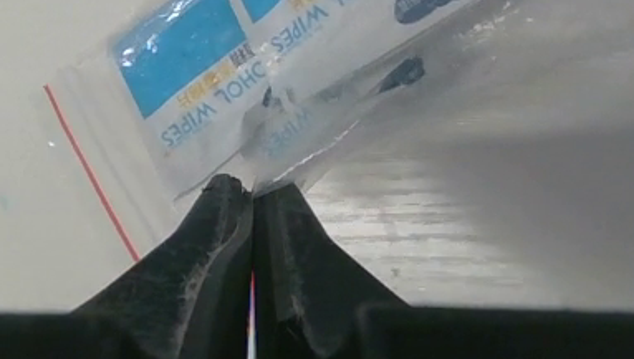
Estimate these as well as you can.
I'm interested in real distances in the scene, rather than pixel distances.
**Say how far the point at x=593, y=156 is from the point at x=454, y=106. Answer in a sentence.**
It's about 3.2 cm.

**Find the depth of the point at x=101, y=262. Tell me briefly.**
Around 23.1 cm.

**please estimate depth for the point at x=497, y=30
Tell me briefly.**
16.2 cm or so.

